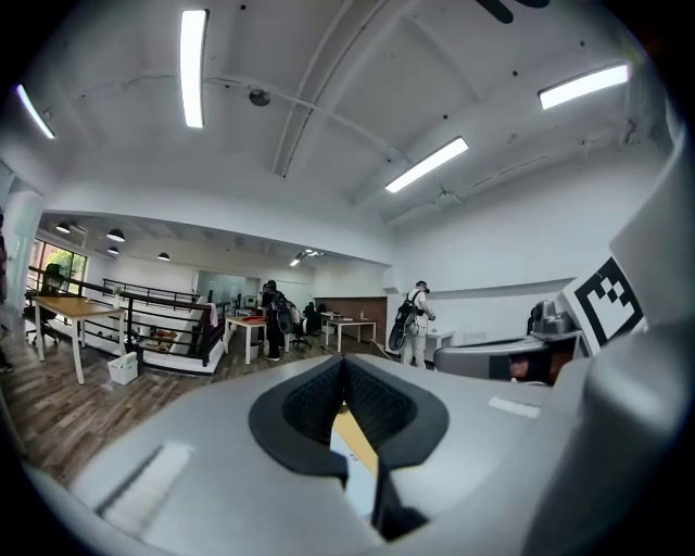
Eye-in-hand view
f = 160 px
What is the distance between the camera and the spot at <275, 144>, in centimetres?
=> Around 219.8 cm.
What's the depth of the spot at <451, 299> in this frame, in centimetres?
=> Roughly 289.1 cm from the viewpoint.
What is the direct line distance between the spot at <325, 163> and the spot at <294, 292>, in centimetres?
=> 514.6 cm or so.
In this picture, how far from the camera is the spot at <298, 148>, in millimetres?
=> I'd say 2194 mm.
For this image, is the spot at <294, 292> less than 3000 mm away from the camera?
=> No
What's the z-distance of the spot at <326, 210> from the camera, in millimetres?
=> 3192 mm.
